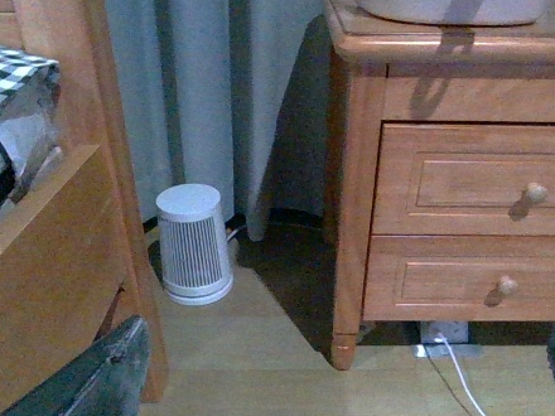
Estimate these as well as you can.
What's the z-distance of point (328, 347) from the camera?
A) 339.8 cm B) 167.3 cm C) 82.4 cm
C
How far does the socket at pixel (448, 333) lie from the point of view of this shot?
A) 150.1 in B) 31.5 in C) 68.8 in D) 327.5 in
B
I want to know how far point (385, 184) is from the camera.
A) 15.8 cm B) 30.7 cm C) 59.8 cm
C
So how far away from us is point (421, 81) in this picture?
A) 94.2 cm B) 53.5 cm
B
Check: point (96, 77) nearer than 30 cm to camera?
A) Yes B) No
B
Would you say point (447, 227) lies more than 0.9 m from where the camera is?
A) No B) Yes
A
